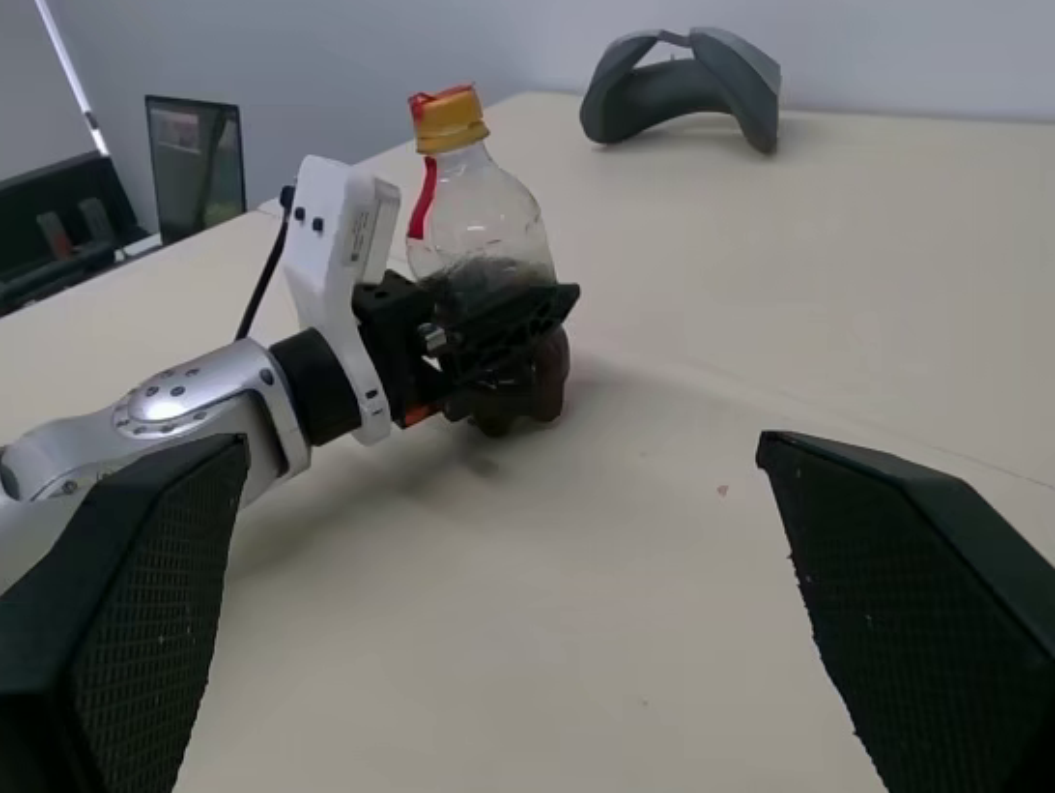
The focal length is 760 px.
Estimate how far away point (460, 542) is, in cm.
31.4
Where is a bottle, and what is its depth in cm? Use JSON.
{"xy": [478, 240], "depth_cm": 31.6}
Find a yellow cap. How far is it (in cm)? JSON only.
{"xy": [447, 118], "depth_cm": 30.1}
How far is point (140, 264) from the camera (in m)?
0.682
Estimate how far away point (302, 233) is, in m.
0.292
